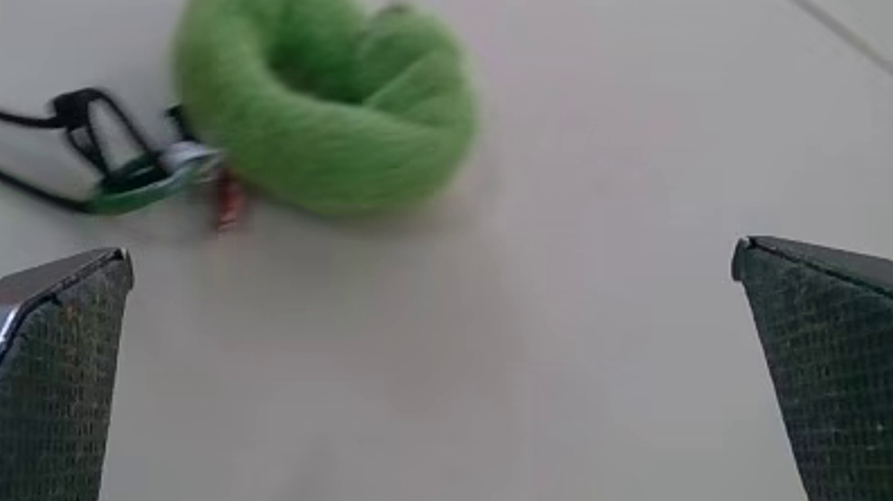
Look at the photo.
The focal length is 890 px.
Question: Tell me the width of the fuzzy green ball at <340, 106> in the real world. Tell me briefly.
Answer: The fuzzy green ball at <340, 106> is roughly 6.2 centimeters across.

